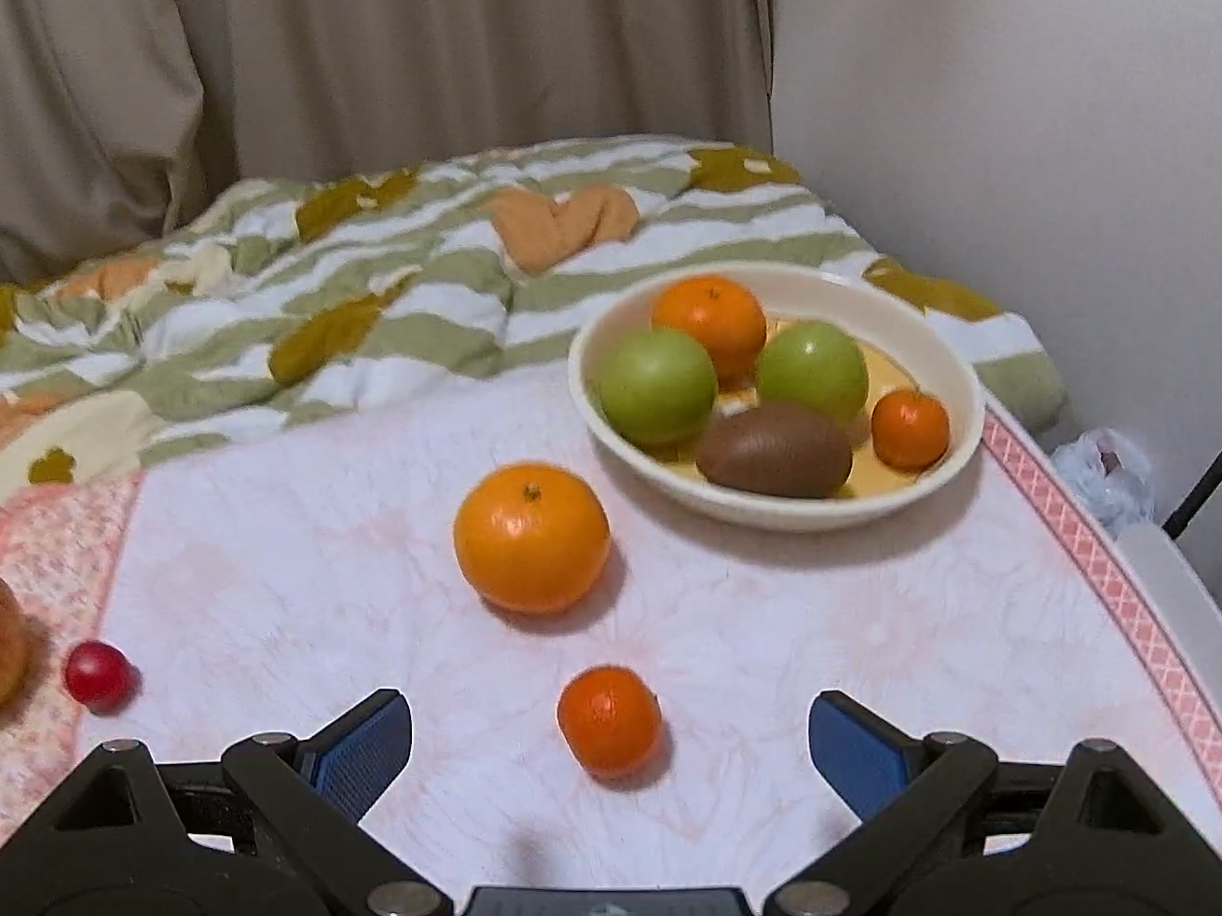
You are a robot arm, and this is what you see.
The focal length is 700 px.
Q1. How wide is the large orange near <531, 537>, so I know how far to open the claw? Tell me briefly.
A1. Roughly 5.7 centimetres.

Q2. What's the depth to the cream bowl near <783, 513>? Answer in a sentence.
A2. Its depth is about 25.2 centimetres.

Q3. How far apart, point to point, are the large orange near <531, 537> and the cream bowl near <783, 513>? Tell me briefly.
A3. Approximately 9.2 centimetres.

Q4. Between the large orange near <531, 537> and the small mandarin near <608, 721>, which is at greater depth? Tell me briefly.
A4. The large orange.

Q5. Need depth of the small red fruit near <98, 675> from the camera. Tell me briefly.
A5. Around 23.4 centimetres.

